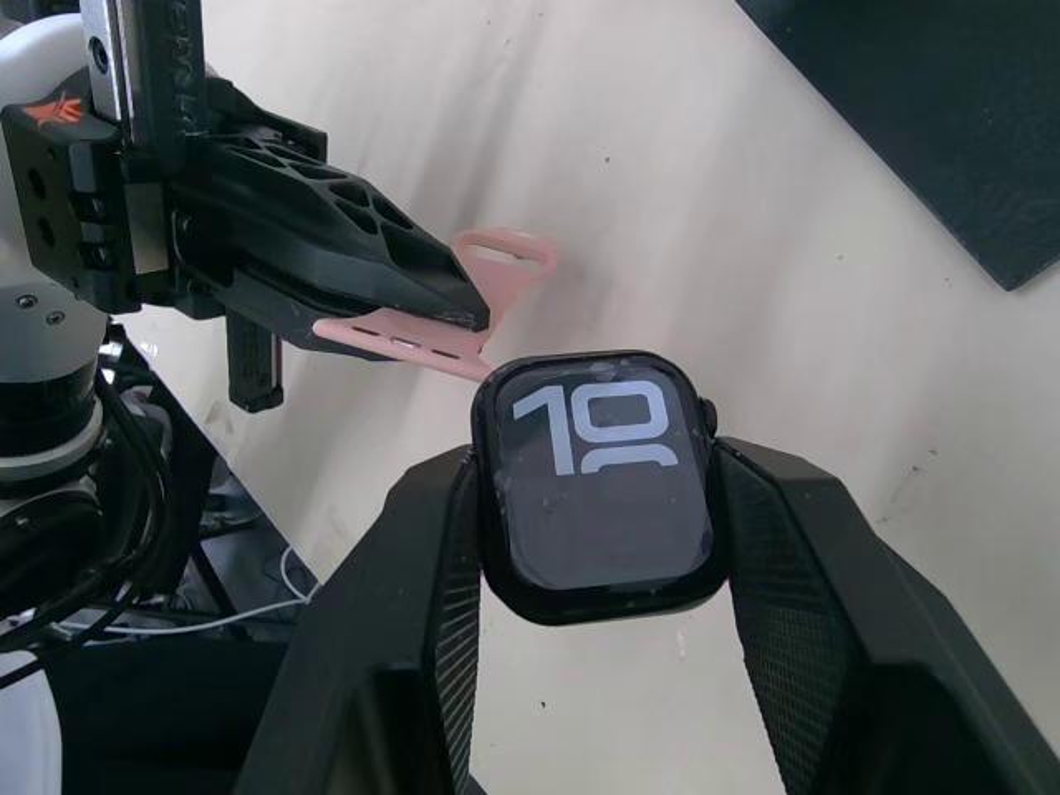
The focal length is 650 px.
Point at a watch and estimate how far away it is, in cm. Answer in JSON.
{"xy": [598, 486], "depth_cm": 9.3}
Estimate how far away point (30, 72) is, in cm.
14.0
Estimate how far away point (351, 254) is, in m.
0.113
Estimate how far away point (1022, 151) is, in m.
0.130
